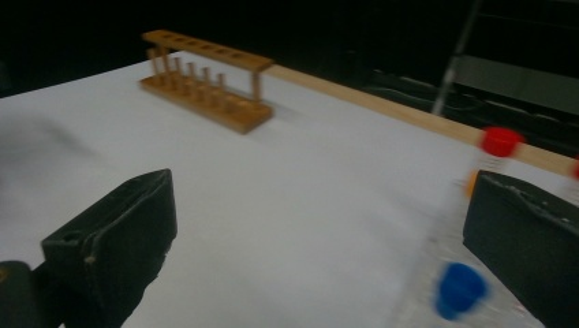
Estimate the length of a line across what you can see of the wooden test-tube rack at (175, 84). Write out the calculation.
Real size ≈ 10.3 cm
Opposite edges: (197, 112), (216, 43)
Size in pixels = sqrt((216 - 197)^2 + (112 - 43)^2) = 72 px
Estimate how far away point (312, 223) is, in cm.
28.7
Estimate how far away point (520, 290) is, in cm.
7.0
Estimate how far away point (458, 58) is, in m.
1.496
